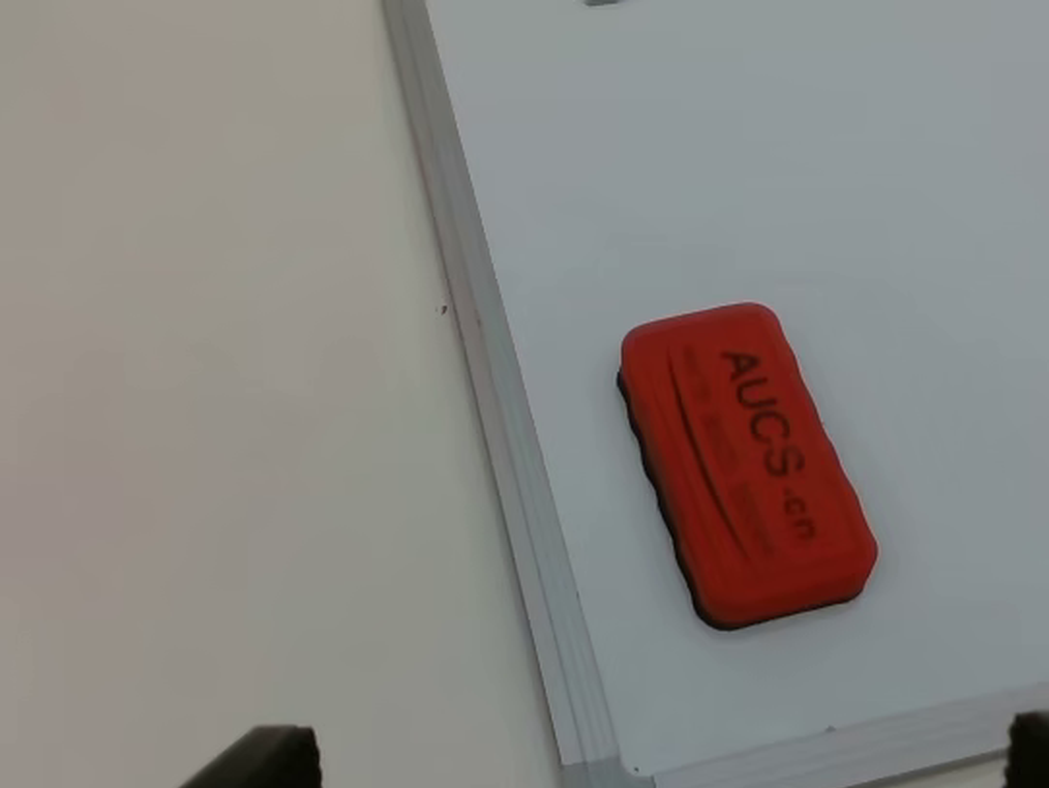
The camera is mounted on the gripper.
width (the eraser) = 5.7 cm
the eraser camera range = 36.0 cm
